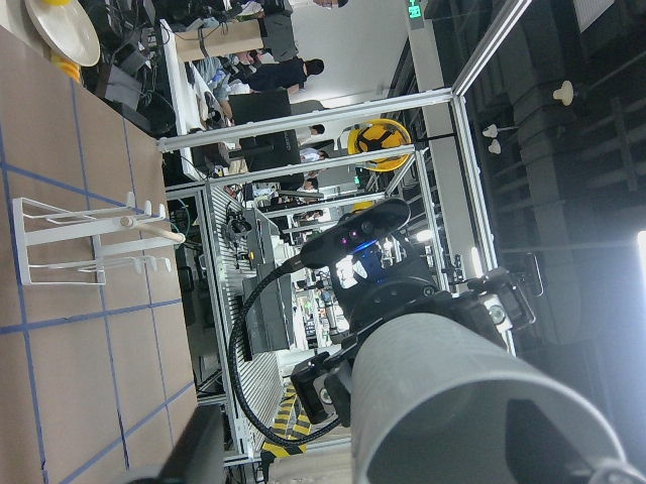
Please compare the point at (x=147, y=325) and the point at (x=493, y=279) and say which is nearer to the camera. In the comparison between the point at (x=147, y=325) and the point at (x=493, y=279), the closer to the camera is the point at (x=493, y=279).
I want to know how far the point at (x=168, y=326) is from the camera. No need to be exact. The z-distance from the camera to the point at (x=168, y=326) is 4 ft.
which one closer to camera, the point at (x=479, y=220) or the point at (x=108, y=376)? Checking the point at (x=479, y=220) against the point at (x=108, y=376), the one with less depth is the point at (x=108, y=376).
